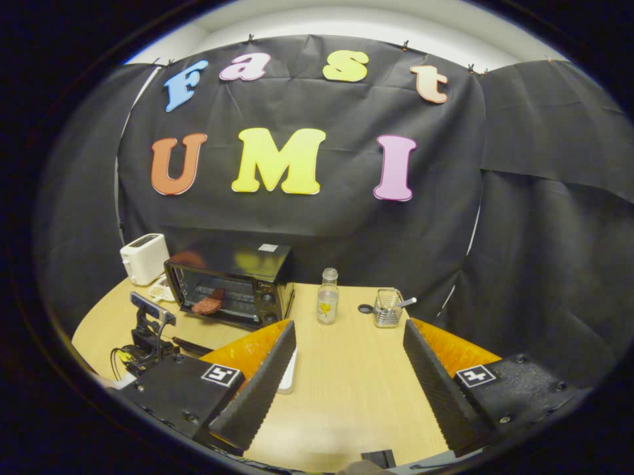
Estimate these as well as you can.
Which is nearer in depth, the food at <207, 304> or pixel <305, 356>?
Pixel <305, 356> is closest.
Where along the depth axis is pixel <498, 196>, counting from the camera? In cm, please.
Its depth is about 62.8 centimeters.
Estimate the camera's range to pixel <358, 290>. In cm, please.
Roughly 76.5 centimeters from the viewpoint.
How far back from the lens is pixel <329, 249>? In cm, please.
Looks like 85.9 centimeters.
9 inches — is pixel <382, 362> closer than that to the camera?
Nope.
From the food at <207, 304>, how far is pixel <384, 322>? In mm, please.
~521 millimeters
